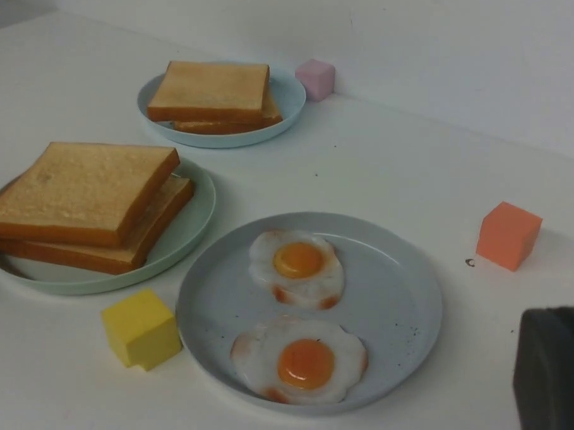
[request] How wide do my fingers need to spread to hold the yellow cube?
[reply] approximately 0.049 m
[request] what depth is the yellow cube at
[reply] approximately 0.358 m
